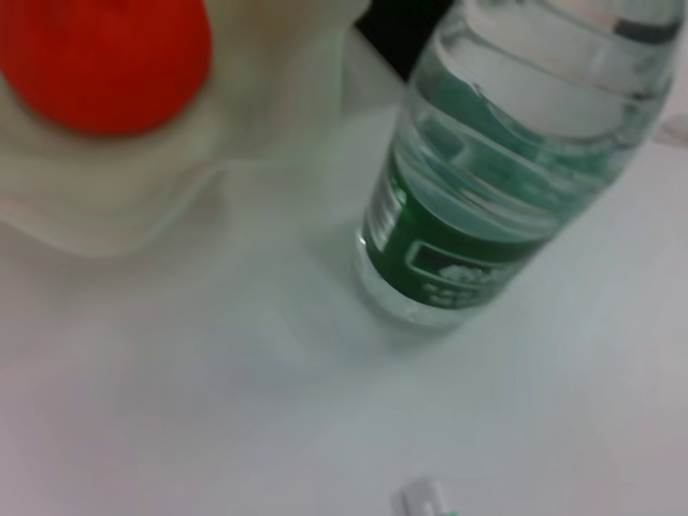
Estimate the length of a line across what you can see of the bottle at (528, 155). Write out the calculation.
Actual size ≈ 5.6 cm
Endpoints: (400, 113), (611, 183)
Size in the image = √((611 − 400)² + (183 − 113)²) = 222 px
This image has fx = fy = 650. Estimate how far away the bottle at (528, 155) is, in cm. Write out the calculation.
Depth = focal length × actual size ÷ size in the image = 650 × 5.6 ÷ 222 = 16.4 cm
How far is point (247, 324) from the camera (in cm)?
24.6
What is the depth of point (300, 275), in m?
0.257
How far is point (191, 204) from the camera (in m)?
0.263
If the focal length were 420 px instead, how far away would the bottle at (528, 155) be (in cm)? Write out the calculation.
Depth = focal length × actual size ÷ size in the image = 420 × 5.6 ÷ 222 = 10.6 cm
